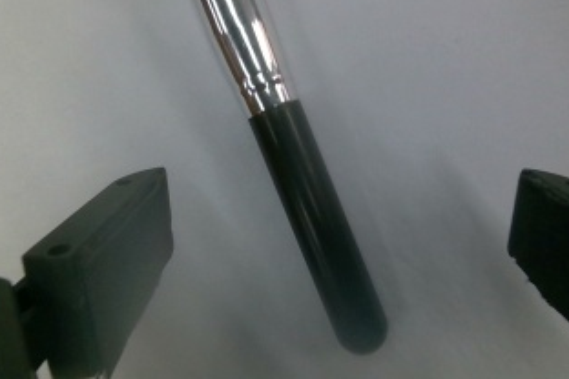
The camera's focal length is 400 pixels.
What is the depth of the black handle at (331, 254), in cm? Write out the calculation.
Real size ≈ 8.0 cm
Endpoints: (273, 108), (370, 350)
Apparent size = √((370 - 273)² + (350 - 108)²) = 261 px
Depth = focal length × real size / apparent size = 400 × 8.0 / 261 = 12.3 cm
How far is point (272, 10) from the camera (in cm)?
12.8
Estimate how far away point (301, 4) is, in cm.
12.7
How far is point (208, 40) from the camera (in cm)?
13.0
